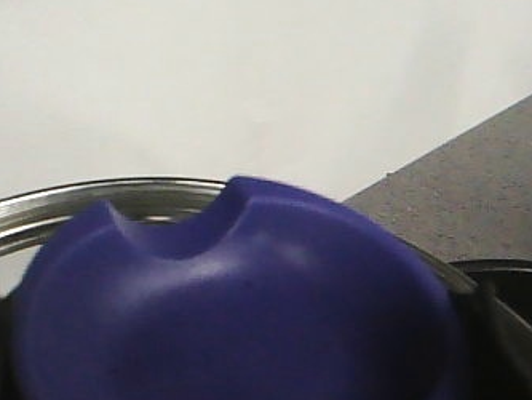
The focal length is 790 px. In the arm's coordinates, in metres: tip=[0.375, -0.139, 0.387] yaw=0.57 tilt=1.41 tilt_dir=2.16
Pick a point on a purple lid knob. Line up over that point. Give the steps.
Purple lid knob: at (246, 365)
Spot straight below the gripper: (250, 341)
Gap right in the picture: about 0.000 m
Gap up in the picture: about -0.012 m
Picture right, in the arm's axes = (cos(yaw), sin(yaw)) = (cos(0.57), sin(0.57)) = (0.842, 0.540)
Picture up, in the arm's axes = (-sin(yaw), cos(yaw)) = (-0.540, 0.842)
Move = gap right * picture right + gap up * picture up = 0.000 * (0.842, 0.540) + (-0.012) * (-0.540, 0.842) = (0.006, -0.010) m
Goal = tip + move = (0.375, -0.139) + (0.006, -0.010) = (0.381, -0.149) m
Distance to move = sqrt(0.006^2 + (-0.010)^2) = 0.012 m
Lined up before the move (within 0.02 m)? 0.012 < 0.02, so yes
